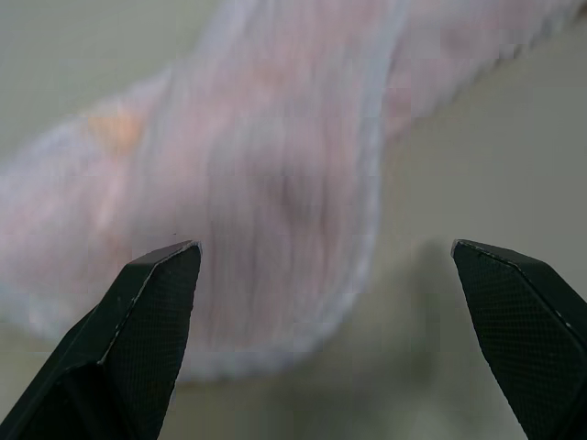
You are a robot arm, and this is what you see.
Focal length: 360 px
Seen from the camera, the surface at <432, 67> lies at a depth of 14 cm.
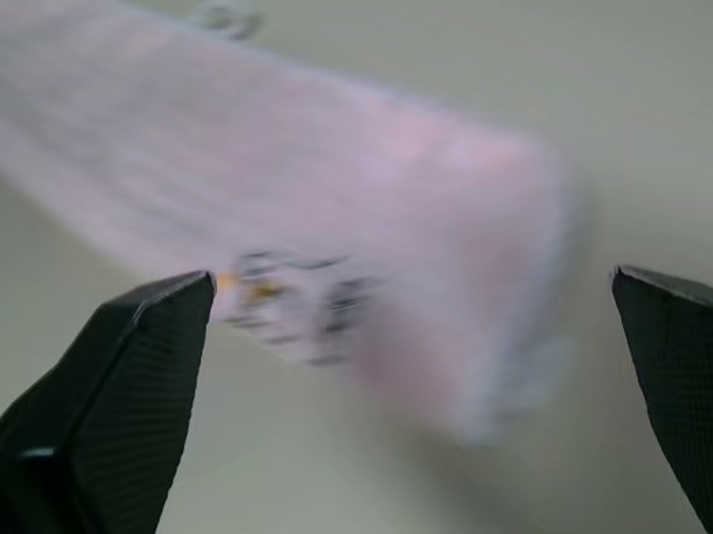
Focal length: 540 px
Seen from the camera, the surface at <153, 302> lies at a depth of 8 cm.
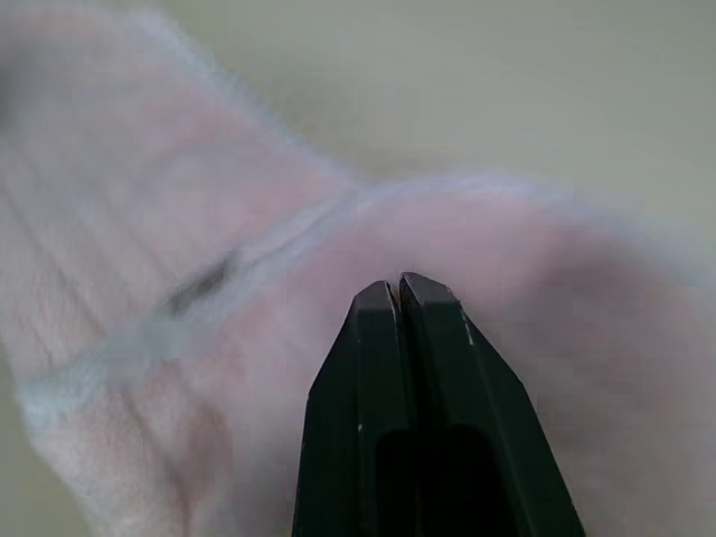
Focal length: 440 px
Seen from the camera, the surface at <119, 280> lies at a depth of 11 cm.
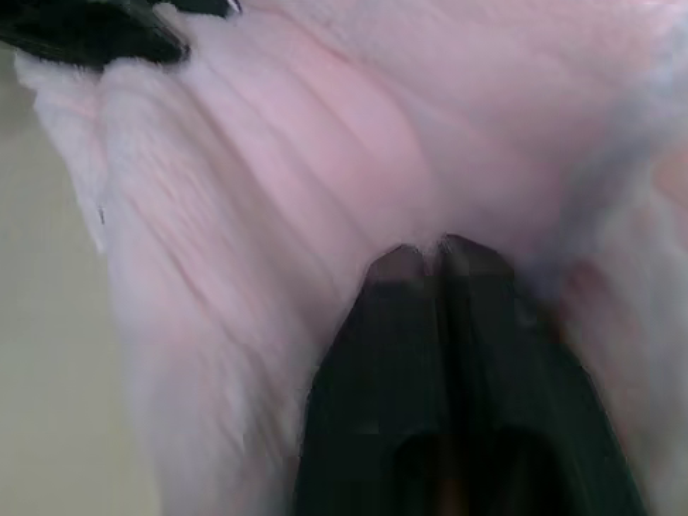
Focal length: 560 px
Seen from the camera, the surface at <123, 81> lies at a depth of 11 cm.
